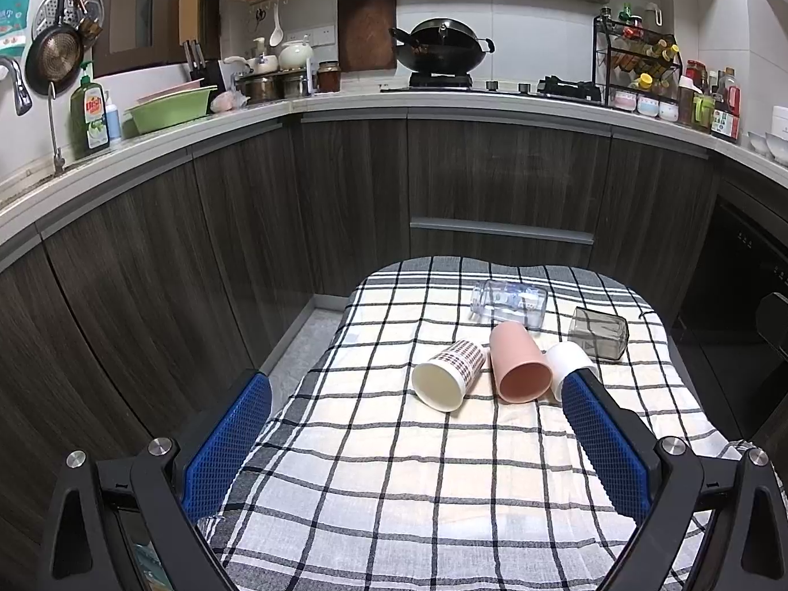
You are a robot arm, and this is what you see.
Operator: If the patterned paper cup at pixel (449, 380) and the white cup at pixel (568, 362) exchange spots in this image, where does the patterned paper cup at pixel (449, 380) sit relative to the white cup at pixel (568, 362), right or left? Answer in JSON.
Robot: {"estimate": "right"}
Operator: Packing a shelf left to right in the order shown in the photo, does the patterned paper cup at pixel (449, 380) go in before or after the white cup at pixel (568, 362)? Answer in JSON.
Robot: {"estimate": "before"}
